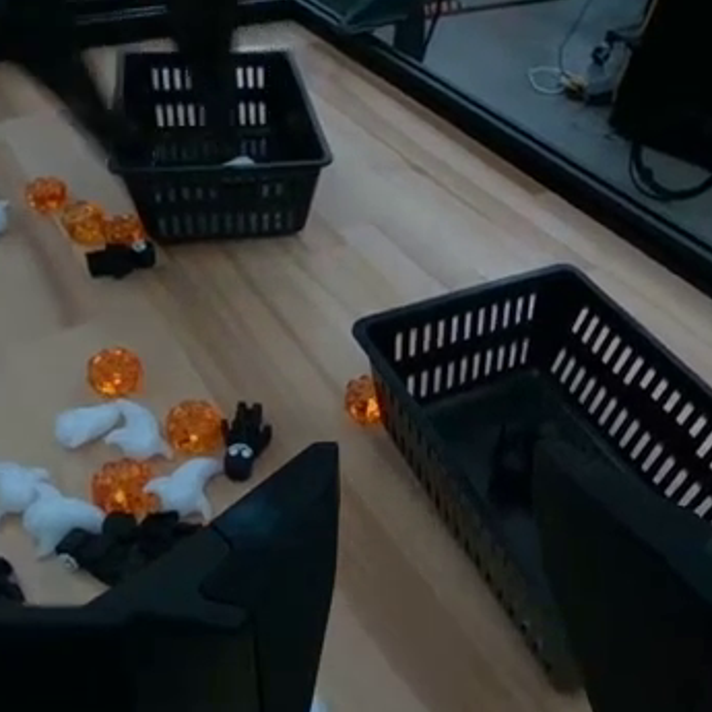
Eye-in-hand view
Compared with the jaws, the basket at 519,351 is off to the right.
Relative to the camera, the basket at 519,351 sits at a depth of 31.7 cm.
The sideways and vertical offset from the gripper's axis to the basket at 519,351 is 5.5 cm to the right and 5.6 cm down.
